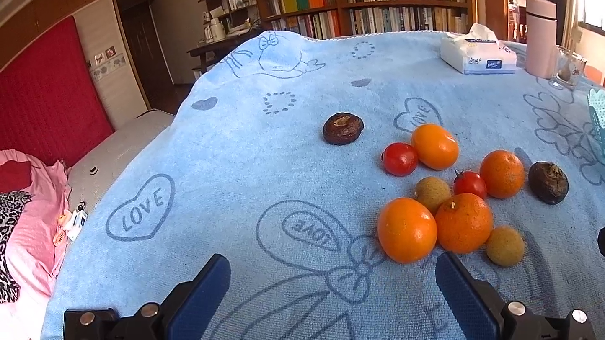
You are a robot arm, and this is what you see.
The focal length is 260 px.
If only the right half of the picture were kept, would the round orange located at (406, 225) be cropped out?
no
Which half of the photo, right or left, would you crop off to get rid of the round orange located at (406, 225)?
right
